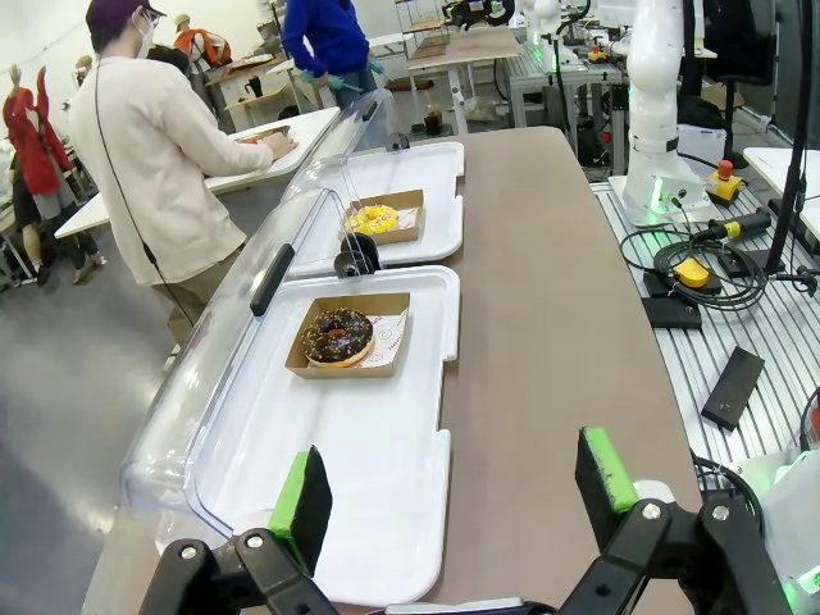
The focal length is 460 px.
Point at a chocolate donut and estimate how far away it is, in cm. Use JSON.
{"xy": [337, 340], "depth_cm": 57.2}
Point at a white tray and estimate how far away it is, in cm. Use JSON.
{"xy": [377, 436], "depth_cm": 48.7}
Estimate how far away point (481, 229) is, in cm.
75.5
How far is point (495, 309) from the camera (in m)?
0.607
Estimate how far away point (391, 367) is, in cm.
52.9
